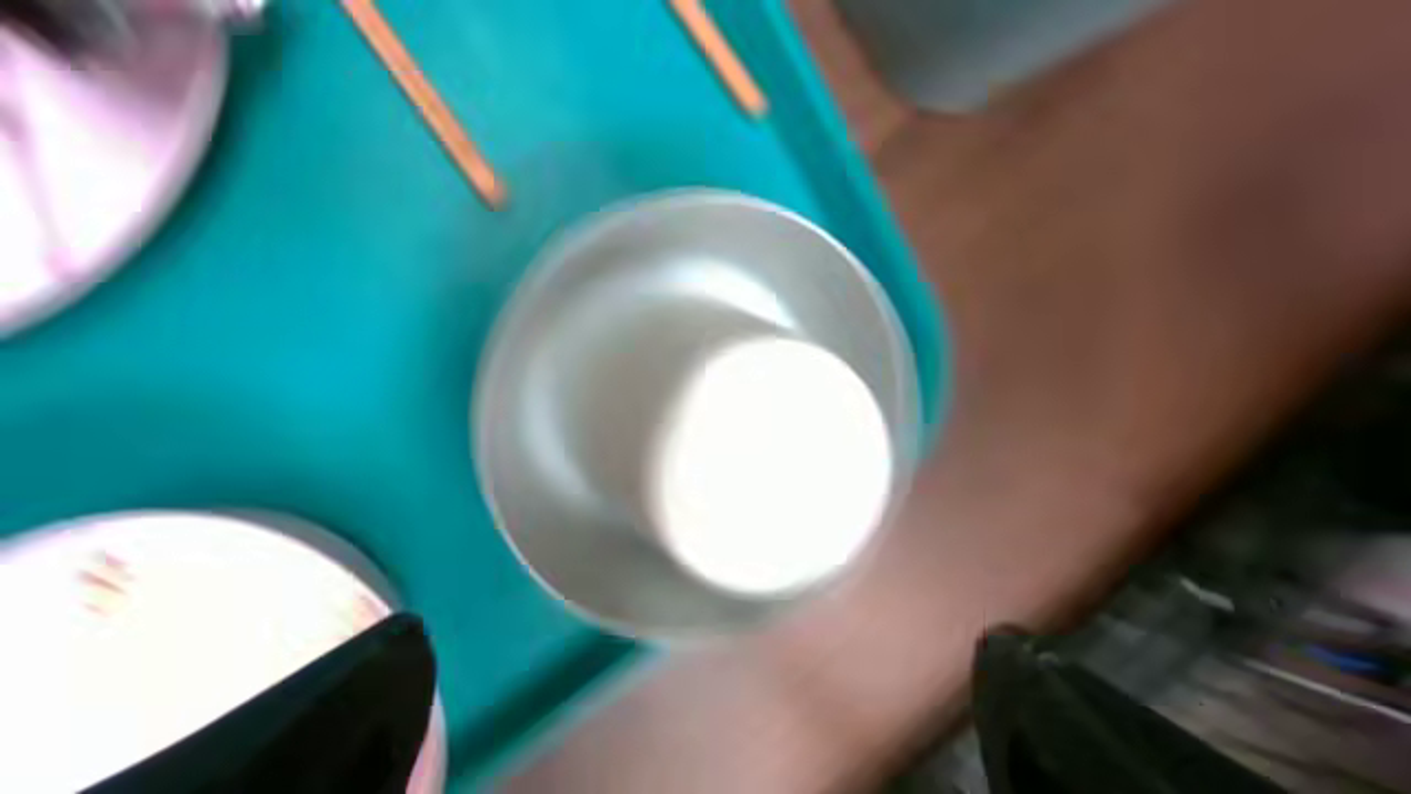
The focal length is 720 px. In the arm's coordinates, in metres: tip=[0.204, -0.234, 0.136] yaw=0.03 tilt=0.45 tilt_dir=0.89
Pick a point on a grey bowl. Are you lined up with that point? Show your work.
Grey bowl: pixel (574, 398)
Where the gripper would land: (582, 468)
Gap right in the image ≈ -0.001 m
Gap up in the image ≈ 0.020 m
Image right, in the arm's axes = (cos(yaw), sin(yaw)) = (cos(0.03), sin(0.03)) = (1.000, 0.030)
Image up, in the arm's axes = (-sin(yaw), cos(yaw)) = (-0.030, 1.000)
Move = gap right × image right + gap up × image up = -0.001 × (1.000, 0.030) + 0.020 × (-0.030, 1.000) = (-0.002, 0.020) m
Goal = tip + move = (0.204, -0.234) + (-0.002, 0.020) = (0.202, -0.214) m
Length of the move = √((-0.002)² + 0.020²) = 0.02010 m
Lined up (within 0.02 m)? 0.02010 ≥ 0.02, so no
